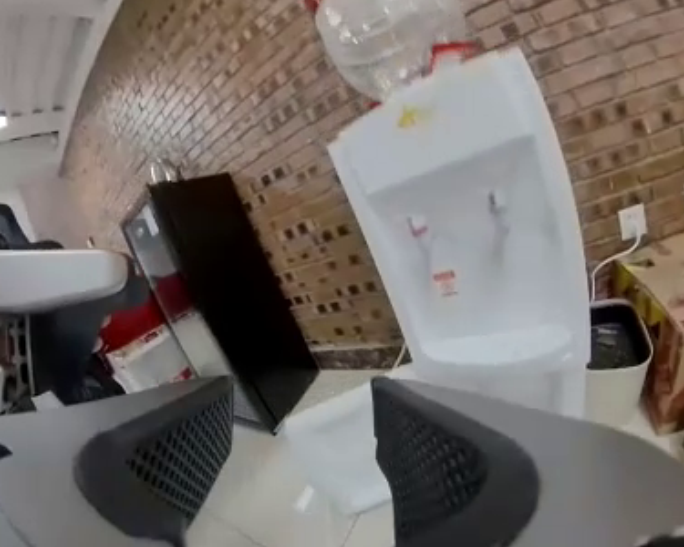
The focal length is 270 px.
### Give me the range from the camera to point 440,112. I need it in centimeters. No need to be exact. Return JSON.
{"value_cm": 30}

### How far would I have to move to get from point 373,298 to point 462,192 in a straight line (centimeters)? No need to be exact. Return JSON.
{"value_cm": 76}

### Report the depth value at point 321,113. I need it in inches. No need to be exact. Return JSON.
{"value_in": 33}

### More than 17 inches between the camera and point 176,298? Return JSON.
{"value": true}

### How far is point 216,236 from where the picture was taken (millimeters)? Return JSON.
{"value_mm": 979}

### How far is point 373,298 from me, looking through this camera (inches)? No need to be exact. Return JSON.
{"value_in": 43}

